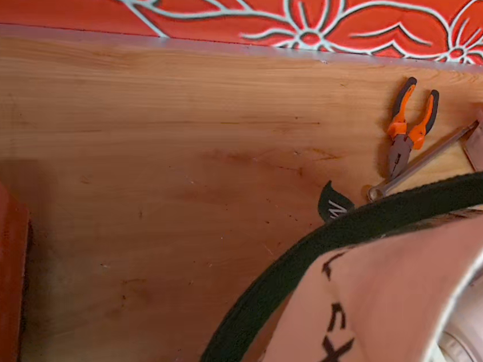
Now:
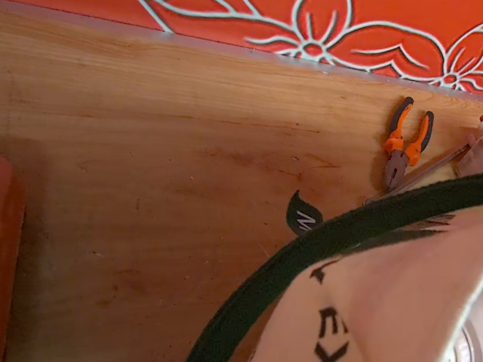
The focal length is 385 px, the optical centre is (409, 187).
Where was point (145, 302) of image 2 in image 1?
[152, 309]
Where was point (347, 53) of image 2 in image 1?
[346, 38]
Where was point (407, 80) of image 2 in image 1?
[411, 59]
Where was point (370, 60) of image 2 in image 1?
[370, 42]
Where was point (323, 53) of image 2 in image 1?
[321, 41]
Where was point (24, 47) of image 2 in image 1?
[23, 69]
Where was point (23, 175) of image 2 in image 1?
[30, 195]
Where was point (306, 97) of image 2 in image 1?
[304, 89]
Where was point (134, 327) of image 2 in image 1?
[143, 334]
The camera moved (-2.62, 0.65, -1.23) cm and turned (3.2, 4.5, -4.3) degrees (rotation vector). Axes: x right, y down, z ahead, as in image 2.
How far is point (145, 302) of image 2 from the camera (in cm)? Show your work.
Match in image 1: (152, 309)
Lens distortion: small, but non-square pixels can throw off triangulation
Depth: about 26.2 cm
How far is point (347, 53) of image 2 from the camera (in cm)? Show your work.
Match in image 1: (346, 38)
Lens distortion: small, but non-square pixels can throw off triangulation
Depth: about 51.4 cm
